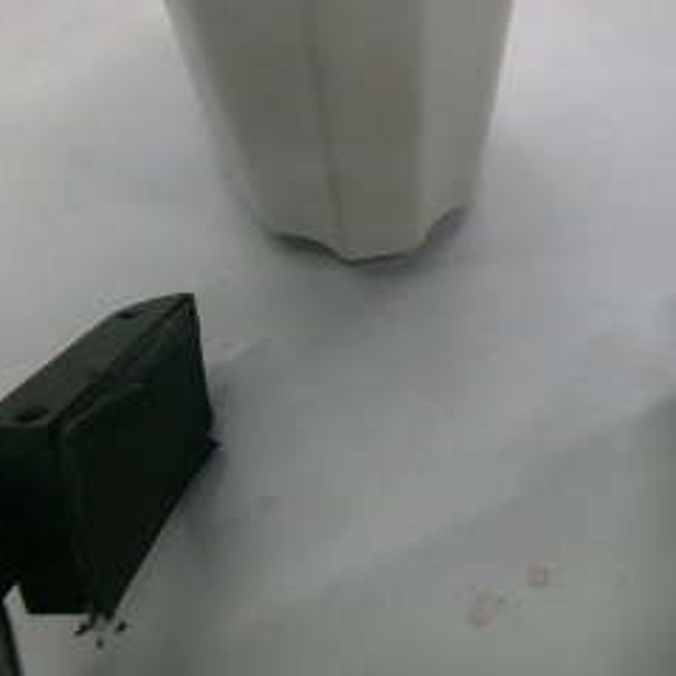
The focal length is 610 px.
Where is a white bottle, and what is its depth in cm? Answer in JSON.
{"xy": [347, 85], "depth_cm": 7.7}
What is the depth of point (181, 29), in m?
0.076
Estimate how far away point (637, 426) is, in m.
0.102
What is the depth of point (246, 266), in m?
0.113
